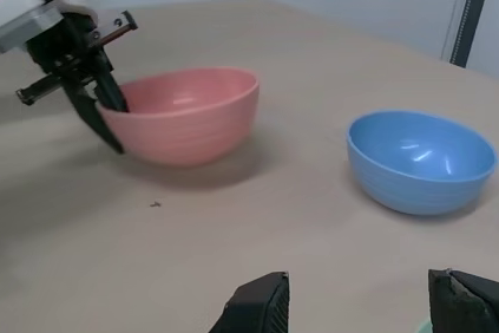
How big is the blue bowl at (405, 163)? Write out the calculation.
Actual size ≈ 12.6 cm
Endpoints: (349, 163), (497, 163)
Size in the image = 497 - 349 = 148 px
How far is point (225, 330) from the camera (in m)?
0.07
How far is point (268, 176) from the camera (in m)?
0.42
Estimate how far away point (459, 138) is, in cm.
44.4
